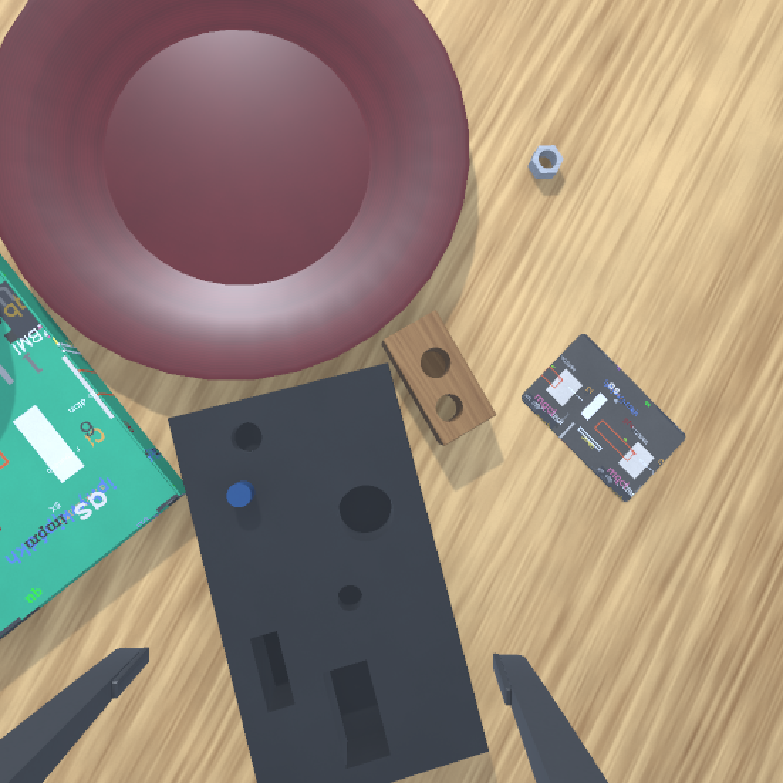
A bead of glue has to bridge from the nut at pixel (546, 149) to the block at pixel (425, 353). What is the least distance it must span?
approx. 102 millimeters
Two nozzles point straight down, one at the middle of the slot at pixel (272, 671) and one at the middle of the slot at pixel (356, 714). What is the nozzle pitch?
approx. 47 millimeters
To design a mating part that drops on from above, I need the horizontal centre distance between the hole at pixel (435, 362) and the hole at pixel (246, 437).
approx. 104 millimeters
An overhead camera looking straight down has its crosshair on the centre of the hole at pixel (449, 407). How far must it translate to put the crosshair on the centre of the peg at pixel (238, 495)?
approx. 113 millimeters
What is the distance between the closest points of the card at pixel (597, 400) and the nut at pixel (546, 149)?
approx. 92 millimeters
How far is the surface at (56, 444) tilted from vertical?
approx. 90 degrees
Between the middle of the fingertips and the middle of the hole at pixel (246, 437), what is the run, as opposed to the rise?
approx. 71 millimeters
